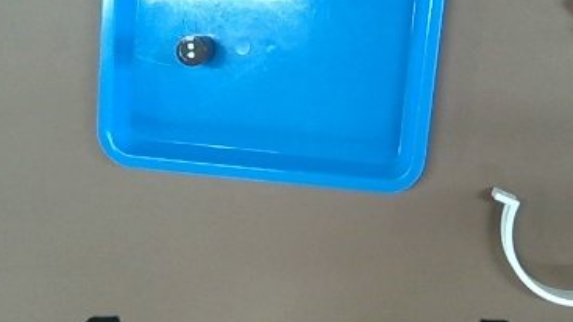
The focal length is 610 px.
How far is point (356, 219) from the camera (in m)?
0.65
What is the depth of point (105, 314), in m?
0.67
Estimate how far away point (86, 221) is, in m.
0.66
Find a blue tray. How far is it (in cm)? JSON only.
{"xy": [313, 13], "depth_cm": 61.8}
